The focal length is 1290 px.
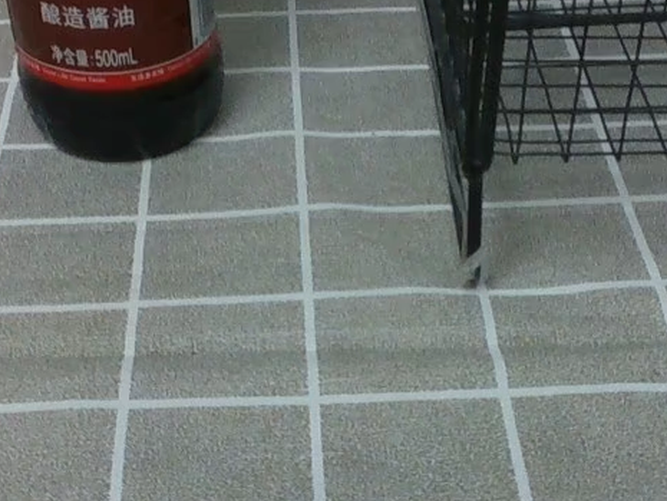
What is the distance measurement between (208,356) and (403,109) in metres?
0.126

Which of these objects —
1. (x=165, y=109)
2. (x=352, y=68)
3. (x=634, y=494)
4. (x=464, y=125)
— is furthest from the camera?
(x=352, y=68)

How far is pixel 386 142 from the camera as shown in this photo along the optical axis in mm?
404

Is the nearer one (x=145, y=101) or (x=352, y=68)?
(x=145, y=101)

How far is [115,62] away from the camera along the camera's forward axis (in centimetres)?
36.8

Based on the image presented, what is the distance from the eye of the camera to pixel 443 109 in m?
0.396

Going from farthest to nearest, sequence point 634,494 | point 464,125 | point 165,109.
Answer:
1. point 165,109
2. point 464,125
3. point 634,494

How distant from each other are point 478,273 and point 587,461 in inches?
2.76

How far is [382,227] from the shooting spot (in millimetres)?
372

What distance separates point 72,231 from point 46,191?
0.070 ft

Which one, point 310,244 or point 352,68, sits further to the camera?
point 352,68

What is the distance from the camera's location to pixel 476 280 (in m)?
0.354

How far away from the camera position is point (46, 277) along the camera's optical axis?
0.352 metres

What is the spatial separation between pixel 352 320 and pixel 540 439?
0.061 metres

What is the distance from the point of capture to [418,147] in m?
0.403

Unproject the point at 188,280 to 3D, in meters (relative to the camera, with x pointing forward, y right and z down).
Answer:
(0.352, -0.040, 0.008)

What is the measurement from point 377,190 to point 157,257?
0.070 m

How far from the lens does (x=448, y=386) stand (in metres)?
0.323

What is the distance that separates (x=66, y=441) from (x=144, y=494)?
0.084ft

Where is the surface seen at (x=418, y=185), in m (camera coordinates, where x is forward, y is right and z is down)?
(0.387, 0.025, -0.019)

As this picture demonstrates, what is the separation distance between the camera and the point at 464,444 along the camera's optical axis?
0.309 meters

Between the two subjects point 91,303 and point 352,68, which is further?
point 352,68

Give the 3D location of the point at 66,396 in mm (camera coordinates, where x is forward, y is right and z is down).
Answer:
(318, -66, 36)
